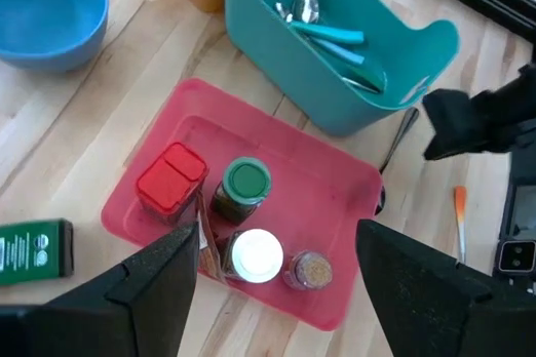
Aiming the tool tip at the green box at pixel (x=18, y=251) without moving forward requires 228 millimeters left and 119 millimeters down.
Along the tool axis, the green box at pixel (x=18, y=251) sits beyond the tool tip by 170 millimeters.
